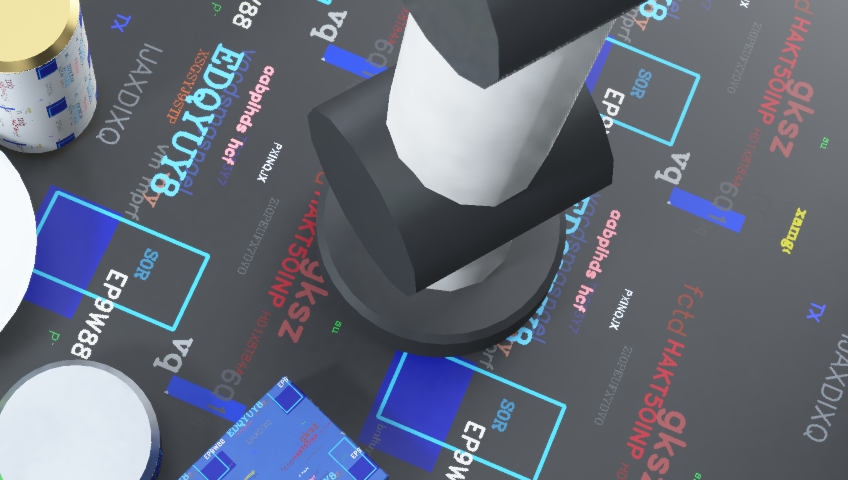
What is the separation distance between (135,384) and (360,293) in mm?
122

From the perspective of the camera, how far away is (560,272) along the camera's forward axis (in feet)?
3.716

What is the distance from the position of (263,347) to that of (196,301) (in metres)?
0.043

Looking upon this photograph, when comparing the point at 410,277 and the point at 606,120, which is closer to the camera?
the point at 410,277

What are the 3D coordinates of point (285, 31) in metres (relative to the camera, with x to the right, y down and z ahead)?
(-0.076, -0.114, 1.164)

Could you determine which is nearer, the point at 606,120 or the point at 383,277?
the point at 383,277

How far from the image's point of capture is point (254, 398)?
1101mm

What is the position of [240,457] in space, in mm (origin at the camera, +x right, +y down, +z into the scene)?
(-92, 109, 1062)

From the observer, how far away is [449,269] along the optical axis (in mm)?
976

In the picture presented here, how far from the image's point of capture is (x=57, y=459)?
1049 mm

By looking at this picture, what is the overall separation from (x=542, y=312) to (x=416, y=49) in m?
0.319

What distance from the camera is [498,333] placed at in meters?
1.091

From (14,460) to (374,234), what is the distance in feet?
0.710

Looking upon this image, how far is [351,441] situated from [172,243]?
0.487ft

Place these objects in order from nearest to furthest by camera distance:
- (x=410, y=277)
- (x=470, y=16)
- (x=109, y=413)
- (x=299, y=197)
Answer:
(x=470, y=16) < (x=410, y=277) < (x=109, y=413) < (x=299, y=197)

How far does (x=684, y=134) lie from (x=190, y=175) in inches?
10.59

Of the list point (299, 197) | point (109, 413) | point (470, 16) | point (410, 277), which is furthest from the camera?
point (299, 197)

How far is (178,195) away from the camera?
113.1 cm

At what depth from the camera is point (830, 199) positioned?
1.156m

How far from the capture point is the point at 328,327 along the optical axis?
3.657 feet

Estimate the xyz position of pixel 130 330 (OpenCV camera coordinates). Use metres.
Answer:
(-0.153, 0.047, 1.107)

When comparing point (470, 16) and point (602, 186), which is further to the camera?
point (602, 186)

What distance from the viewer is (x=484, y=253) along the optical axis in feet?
3.225
